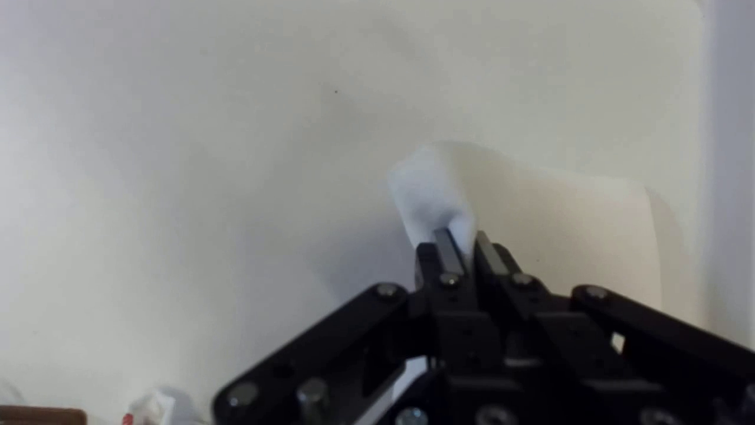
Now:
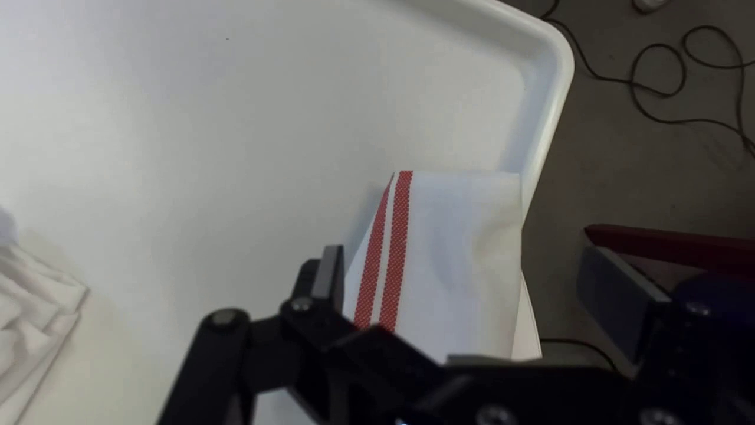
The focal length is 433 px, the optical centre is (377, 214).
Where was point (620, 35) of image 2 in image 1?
out of view
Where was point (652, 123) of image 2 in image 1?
out of view
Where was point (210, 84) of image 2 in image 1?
[331, 154]
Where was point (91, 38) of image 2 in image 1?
[177, 150]
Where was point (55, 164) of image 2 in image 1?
[198, 312]
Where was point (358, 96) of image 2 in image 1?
[505, 102]
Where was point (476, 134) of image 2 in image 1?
[658, 96]
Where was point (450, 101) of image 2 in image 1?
[614, 66]
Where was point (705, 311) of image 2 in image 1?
on the gripper
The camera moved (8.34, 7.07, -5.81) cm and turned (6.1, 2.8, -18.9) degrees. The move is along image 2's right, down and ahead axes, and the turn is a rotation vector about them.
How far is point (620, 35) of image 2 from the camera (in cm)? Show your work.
Match in image 1: out of view, so can't triangulate
Depth by eye ≈ 120.0 cm
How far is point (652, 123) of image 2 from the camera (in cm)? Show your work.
Match in image 1: out of view, so can't triangulate
Depth by eye ≈ 120.6 cm
